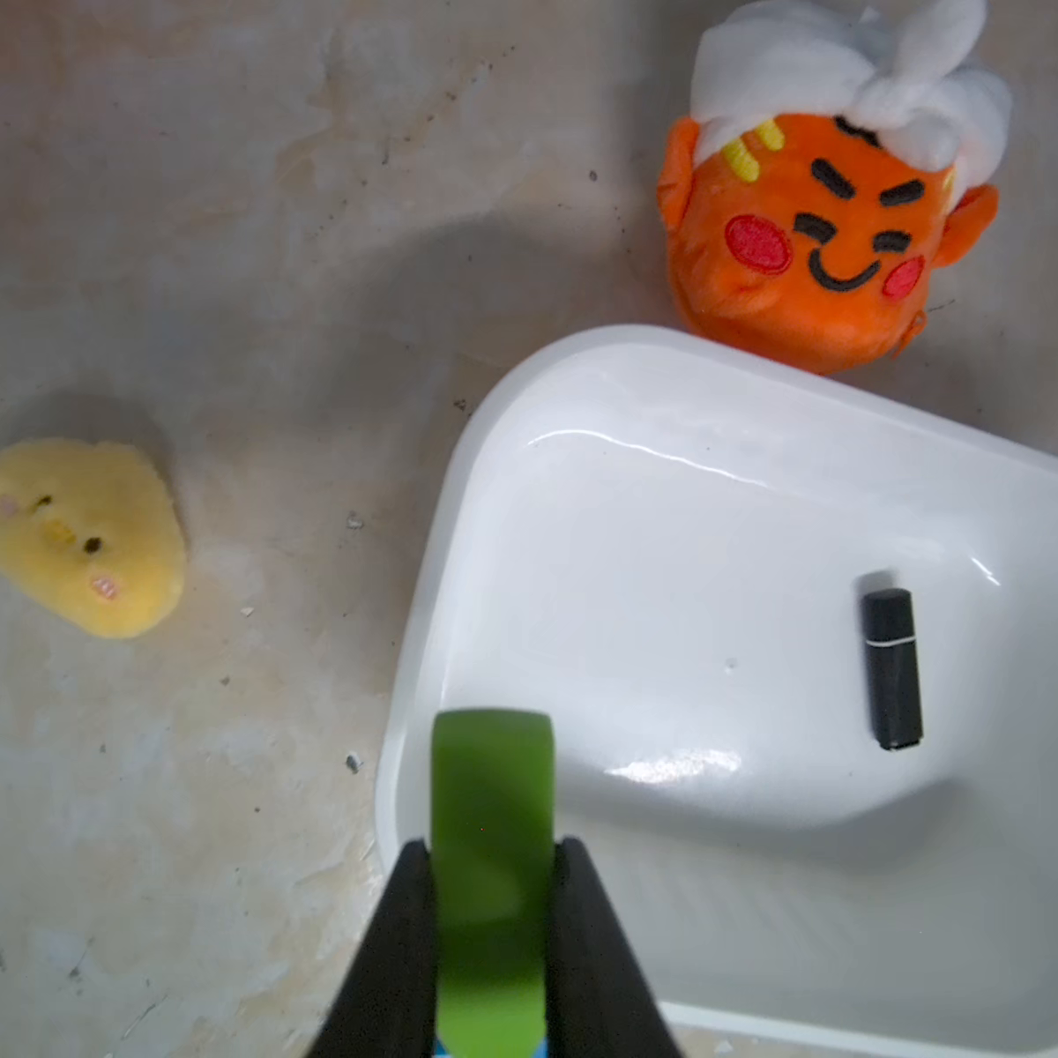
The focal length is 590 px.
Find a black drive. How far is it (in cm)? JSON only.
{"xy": [891, 668], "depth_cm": 22.0}
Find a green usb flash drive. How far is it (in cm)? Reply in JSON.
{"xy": [492, 787], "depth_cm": 7.8}
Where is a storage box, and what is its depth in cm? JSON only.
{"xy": [644, 567], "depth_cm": 21.5}
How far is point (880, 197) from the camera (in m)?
0.16
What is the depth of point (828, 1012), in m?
0.17
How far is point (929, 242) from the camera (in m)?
0.17
